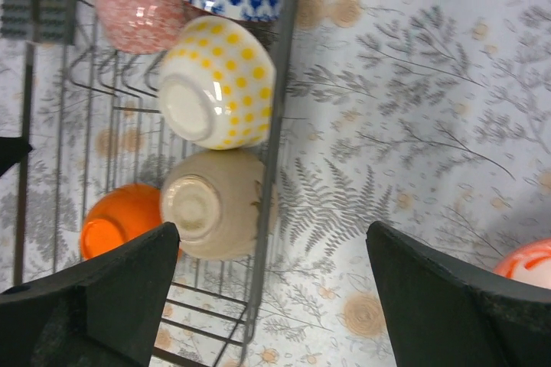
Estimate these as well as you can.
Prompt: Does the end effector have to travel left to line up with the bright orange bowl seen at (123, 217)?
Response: Yes

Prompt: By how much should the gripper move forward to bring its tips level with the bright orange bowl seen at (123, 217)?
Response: 10.4 cm

